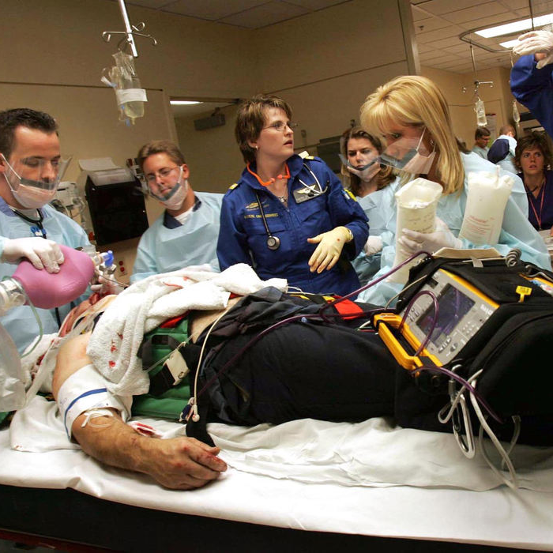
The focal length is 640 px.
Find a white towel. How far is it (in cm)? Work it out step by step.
Position in the image: (156, 310)
Opposite edges: (91, 359), (249, 265)
Apparent size = √((249 − 91)² + (359 − 265)²) = 184 px
Physical size ≈ 49.3 cm
Distance = focal length × physical size ÷ apparent size = 640 × 49.3 ÷ 184 = 171.5 cm
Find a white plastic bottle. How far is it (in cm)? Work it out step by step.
Position in the image: (415, 216)
Opposite edges: (395, 281), (426, 178)
Apparent size = √((426 − 395)² + (281 − 178)²) = 108 px
Physical size ≈ 27.7 cm
Distance = focal length × physical size ÷ apparent size = 640 × 27.7 ÷ 108 = 164.1 cm
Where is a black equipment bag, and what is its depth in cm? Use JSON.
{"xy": [540, 360], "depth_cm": 108.4}
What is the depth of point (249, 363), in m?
1.57
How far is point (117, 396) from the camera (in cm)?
165.2
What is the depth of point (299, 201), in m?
2.36
